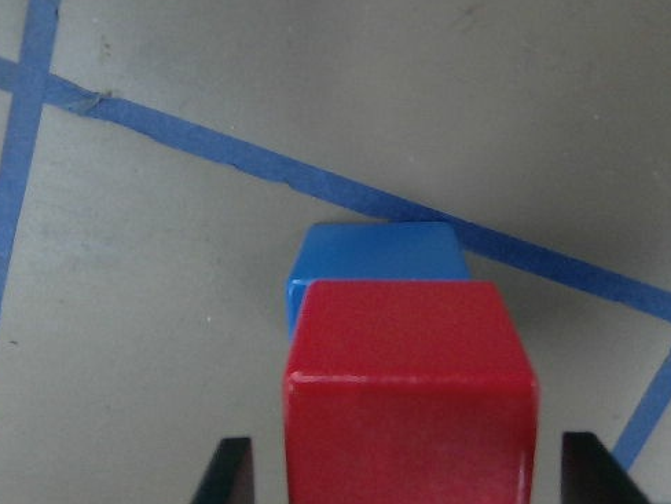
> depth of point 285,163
Around 20.7 centimetres.
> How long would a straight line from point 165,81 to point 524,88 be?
11.2 centimetres or so.
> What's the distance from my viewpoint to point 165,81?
I'd estimate 20.1 centimetres.
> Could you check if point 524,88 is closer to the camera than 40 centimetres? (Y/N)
Y
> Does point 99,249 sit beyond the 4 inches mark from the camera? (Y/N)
Y
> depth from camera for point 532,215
It's 20.7 centimetres away.
